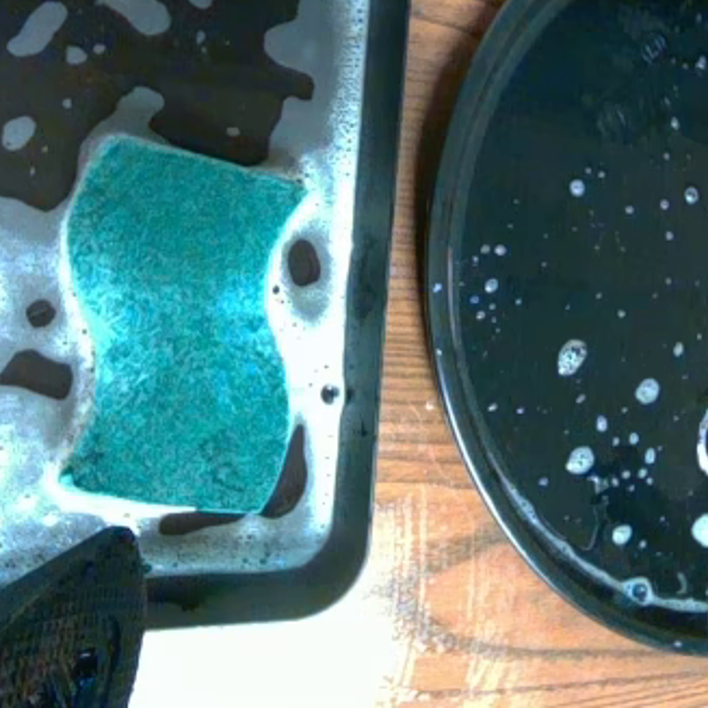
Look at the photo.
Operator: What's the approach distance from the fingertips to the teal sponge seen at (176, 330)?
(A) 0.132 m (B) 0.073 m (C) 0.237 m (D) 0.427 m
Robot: (A) 0.132 m
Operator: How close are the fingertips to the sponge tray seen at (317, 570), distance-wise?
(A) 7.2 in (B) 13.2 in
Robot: (A) 7.2 in
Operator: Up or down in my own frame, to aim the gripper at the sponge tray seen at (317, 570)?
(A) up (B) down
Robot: (B) down
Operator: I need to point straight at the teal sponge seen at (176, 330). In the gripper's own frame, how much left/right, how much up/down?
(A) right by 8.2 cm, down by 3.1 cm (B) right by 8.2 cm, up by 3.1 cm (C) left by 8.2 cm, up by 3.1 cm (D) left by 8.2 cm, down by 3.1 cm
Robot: (D) left by 8.2 cm, down by 3.1 cm
